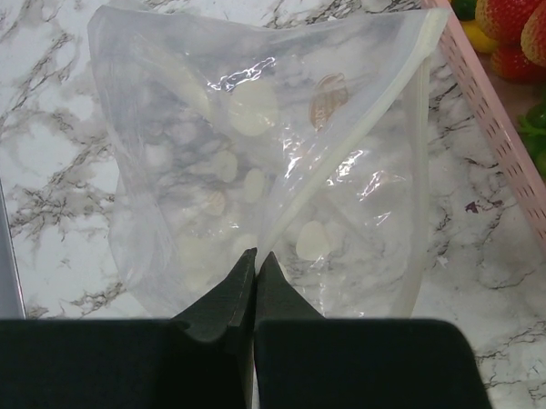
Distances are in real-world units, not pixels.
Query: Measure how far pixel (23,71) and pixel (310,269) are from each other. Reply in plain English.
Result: Straight line: 44.7 cm.
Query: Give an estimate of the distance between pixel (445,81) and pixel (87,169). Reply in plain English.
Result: I get 37.9 cm.
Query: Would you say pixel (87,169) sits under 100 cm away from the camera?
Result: yep
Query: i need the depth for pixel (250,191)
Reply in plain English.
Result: Pixel (250,191) sits about 34.8 cm away.
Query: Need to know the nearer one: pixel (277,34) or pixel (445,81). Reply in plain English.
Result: Pixel (445,81) is nearer the lens.
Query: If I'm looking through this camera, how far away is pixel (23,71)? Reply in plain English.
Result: Maybe 46.1 cm.
